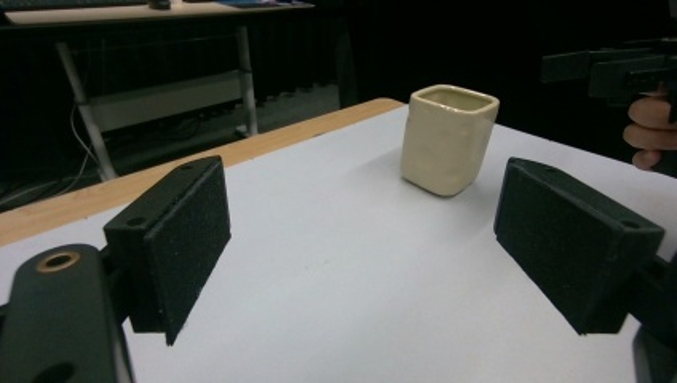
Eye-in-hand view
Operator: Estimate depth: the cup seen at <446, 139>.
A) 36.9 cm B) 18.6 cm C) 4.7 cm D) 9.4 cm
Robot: A
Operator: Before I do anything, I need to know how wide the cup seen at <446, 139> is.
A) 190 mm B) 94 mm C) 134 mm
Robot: B
